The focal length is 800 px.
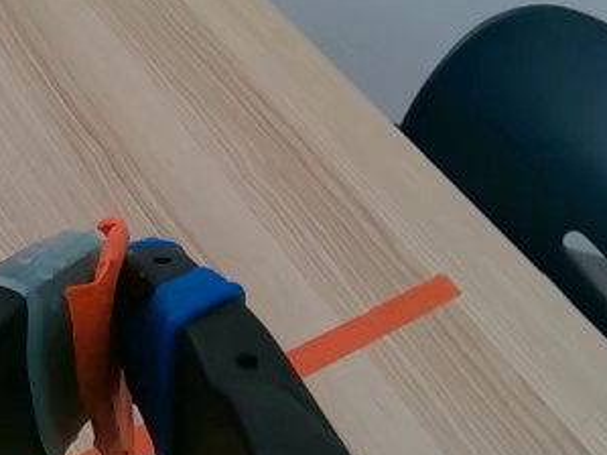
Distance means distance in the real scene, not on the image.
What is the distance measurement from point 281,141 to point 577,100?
9.25 inches

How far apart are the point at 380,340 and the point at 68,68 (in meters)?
0.32

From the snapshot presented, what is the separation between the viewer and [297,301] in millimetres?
517

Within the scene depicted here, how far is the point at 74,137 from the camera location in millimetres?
567

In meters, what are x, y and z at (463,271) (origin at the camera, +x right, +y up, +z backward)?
(0.107, -0.030, -0.562)

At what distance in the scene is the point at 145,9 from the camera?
67.3 cm

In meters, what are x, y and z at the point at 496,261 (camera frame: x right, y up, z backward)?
(0.131, -0.024, -0.573)

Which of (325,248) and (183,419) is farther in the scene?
(325,248)

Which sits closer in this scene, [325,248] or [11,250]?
[11,250]

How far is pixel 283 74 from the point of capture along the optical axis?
0.65m

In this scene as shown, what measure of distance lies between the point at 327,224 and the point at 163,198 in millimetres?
116

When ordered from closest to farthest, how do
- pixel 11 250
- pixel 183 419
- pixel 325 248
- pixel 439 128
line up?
pixel 183 419
pixel 11 250
pixel 325 248
pixel 439 128

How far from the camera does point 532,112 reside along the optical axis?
0.67m

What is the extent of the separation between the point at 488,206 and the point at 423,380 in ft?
0.88

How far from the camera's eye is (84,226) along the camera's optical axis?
51.9 centimetres

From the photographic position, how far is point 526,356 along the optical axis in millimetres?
528

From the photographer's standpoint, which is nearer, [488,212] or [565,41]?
[565,41]

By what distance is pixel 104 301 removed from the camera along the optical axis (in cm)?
11.2

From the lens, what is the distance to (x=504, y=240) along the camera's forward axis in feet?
1.92

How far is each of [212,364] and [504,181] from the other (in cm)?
64.8

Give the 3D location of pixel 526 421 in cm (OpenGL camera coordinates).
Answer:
(13.3, -11.7, -49.8)

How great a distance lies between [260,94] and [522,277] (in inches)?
9.39

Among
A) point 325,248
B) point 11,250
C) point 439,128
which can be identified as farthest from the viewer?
point 439,128
